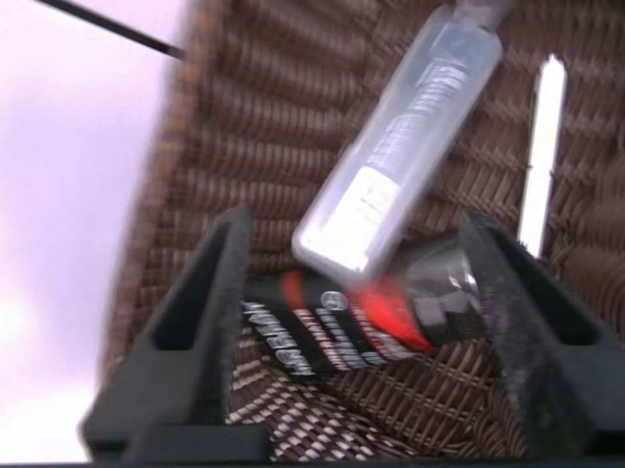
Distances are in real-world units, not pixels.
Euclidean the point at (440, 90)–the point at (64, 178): 15.9 cm
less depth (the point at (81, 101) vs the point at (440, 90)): The point at (81, 101)
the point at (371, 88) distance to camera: 23.4 cm
